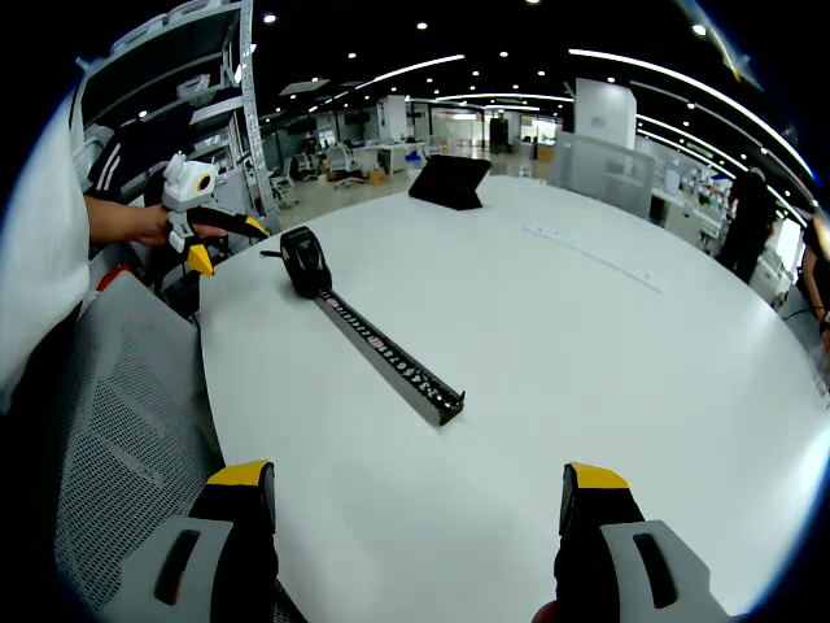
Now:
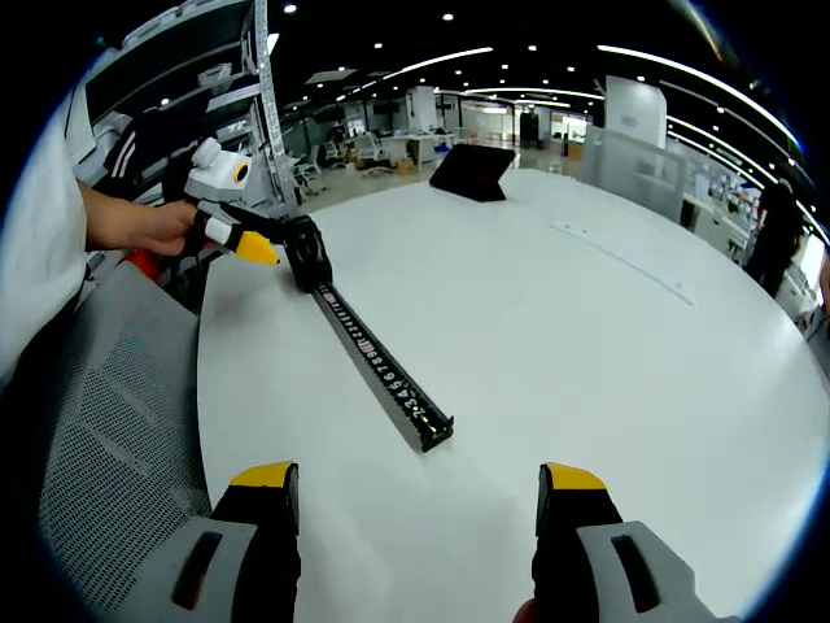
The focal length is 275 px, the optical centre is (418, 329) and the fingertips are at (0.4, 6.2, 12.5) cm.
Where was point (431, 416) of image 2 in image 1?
[444, 394]
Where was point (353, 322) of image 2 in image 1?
[359, 322]
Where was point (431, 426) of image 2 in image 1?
[445, 402]
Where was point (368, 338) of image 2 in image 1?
[377, 335]
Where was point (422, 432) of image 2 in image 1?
[439, 408]
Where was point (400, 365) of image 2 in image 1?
[409, 355]
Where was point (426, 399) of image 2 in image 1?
[437, 381]
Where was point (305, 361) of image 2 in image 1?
[318, 360]
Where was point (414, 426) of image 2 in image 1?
[431, 403]
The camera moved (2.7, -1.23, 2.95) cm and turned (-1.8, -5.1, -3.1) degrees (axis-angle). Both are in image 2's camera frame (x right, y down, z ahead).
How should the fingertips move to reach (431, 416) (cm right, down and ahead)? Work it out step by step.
In image 1: (444, 394)
Lens distortion: small
With the camera's turn undone = (444, 394) rotated by (1.8, 5.1, 3.1) degrees = (465, 388)
Shift in x = 465 − 431 = 34 px
Pixels from centre = 465 − 418 = 47 px
Depth = (focal length × move right − pixels from centre × move ahead) ÷ shift = (275 × 2.7 − 47 × 2.95) ÷ 34 = (742.5 − 138.65) ÷ 34 = 603.85 ÷ 34 = 17.8 cm
Right of the camera ≈ 0.8 cm
Down from the camera ≈ 5.8 cm
Offset = (right, down, depth) − fingertips = (0.8, 5.8, 17.8) − (0.4, 6.2, 12.5) = (0.4, -0.4, 5.3) cm
Between the fingers? no
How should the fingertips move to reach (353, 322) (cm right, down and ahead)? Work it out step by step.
In image 1: (359, 322)
Lens distortion: small
With the camera's turn undone = (359, 322) rotated by (1.8, 5.1, 3.1) degrees = (385, 311)
Shift in x = 385 − 353 = 32 px
Pixels from centre = 385 − 418 = -33 px
Depth = (focal length × move right − pixels from centre × move ahead) ÷ shift = (275 × 2.7 − (-33) × 2.95) ÷ 32 = (742.5 − (-97.35)) ÷ 32 = 839.85 ÷ 32 = 26.2 cm
Right of the camera = (x − centre x) × depth ÷ focal length = (353 − 418) × 26.2 ÷ 275 = -6.2 cm
Down from the camera = (y − centre y) × depth ÷ focal length = (322 − 329) × 26.2 ÷ 275 = -0.7 cm
Offset = (right, down, depth) − fingertips = (-6.2, -0.7, 26.2) − (0.4, 6.2, 12.5) = (-6.6, -6.9, 13.7) cm
Between the fingers? no
